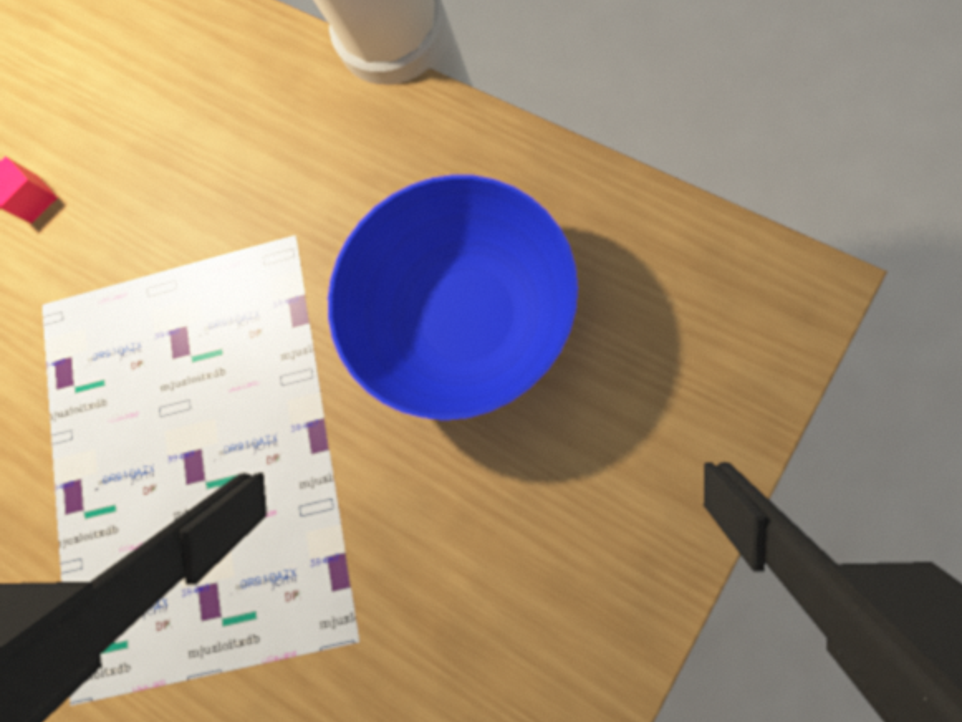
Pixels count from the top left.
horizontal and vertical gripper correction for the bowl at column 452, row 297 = 4.1 cm to the left, then 3.1 cm up
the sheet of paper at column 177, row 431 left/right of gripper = Left
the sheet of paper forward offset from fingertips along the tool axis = 35.4 cm
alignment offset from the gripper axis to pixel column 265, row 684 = 16.3 cm to the left, then 22.3 cm down
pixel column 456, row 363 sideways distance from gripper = 3.8 cm to the left
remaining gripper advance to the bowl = 35.4 cm
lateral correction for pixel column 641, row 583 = Right
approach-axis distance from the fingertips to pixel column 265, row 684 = 28.3 cm
